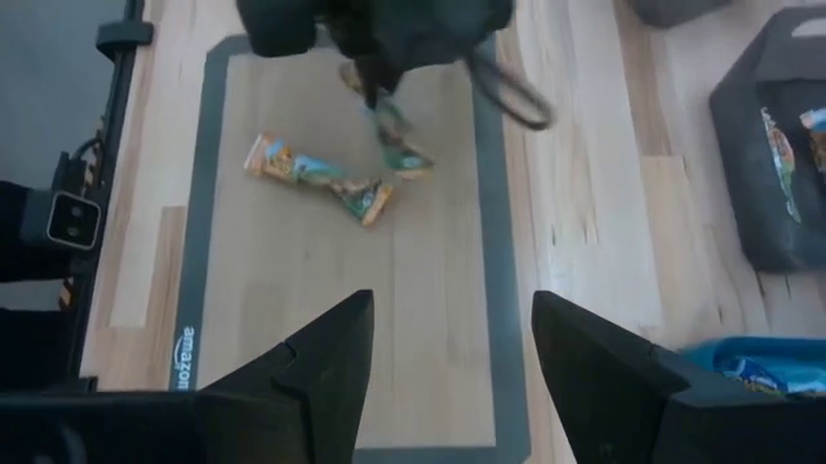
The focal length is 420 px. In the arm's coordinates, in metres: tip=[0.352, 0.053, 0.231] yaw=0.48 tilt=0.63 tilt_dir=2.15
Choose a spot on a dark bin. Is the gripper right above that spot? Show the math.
Dark bin: pixel (772, 83)
Spot straight below the gripper: (449, 337)
Gap right in the picture ≈ 0.298 m
Gap up in the picture ≈ 0.224 m
Picture right, in the arm's axes = (cos(yaw), sin(yaw)) = (cos(0.48), sin(0.48)) = (0.887, 0.462)
Picture up, in the arm's axes = (-sin(yaw), cos(yaw)) = (-0.462, 0.887)
Move = gap right · picture right + gap up · picture up = 0.298 · (0.887, 0.462) + 0.224 · (-0.462, 0.887) = (0.161, 0.336) m
Goal = tip + move = (0.352, 0.053) + (0.161, 0.336) = (0.513, 0.389) m
Length of the move = √(0.161² + 0.336²) = 0.373 m
Lined up (within 0.02 m)? 0.373 ≥ 0.02, so no
